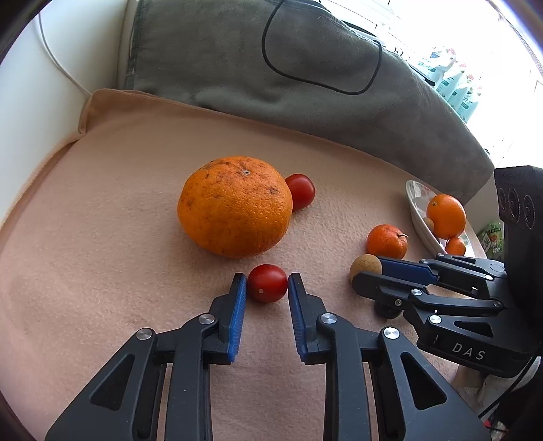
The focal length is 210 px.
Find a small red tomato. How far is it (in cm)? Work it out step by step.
Pixel: (266, 283)
Endpoints: (267, 264), (267, 303)
Size in pixels = 303 - 264 = 39 px
Actual size: about 2.3 cm
Depth = focal length * actual size / size in pixels = 210 * 2.3 / 39 = 12.4 cm
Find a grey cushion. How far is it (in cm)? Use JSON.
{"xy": [274, 59], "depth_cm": 19.2}
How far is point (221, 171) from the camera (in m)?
0.11
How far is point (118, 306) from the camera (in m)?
0.09
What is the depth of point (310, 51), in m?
0.18
